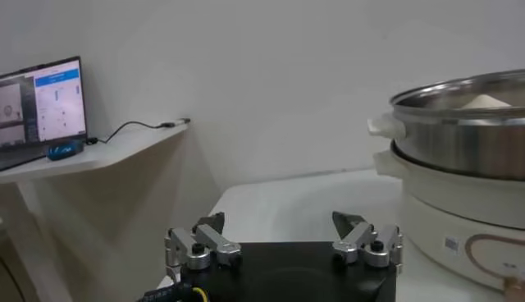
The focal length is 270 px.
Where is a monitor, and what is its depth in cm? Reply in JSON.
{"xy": [43, 109], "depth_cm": 76.6}
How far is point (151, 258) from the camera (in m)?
0.944
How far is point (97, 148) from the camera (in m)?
0.588
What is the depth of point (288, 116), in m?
0.724
